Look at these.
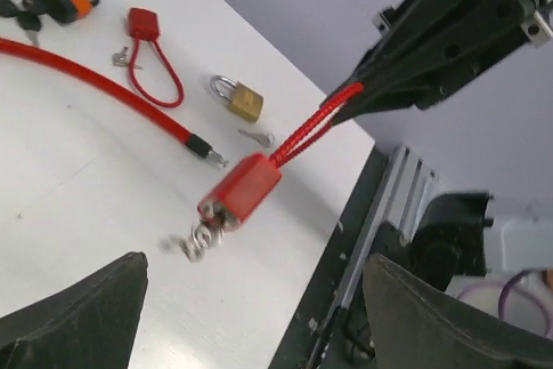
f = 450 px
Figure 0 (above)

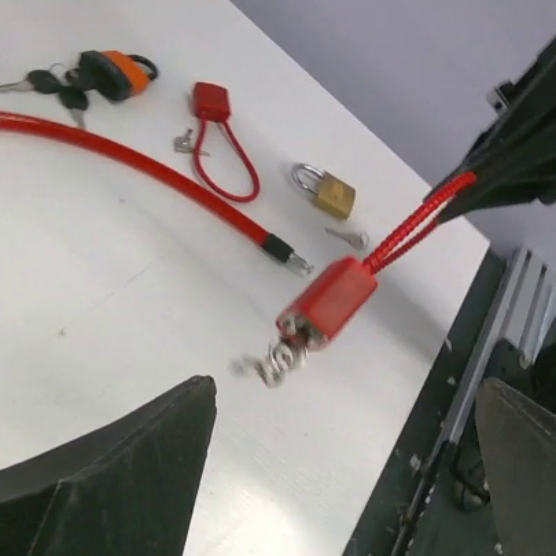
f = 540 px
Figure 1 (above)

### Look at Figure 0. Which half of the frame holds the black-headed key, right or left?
left

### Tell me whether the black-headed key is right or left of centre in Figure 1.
left

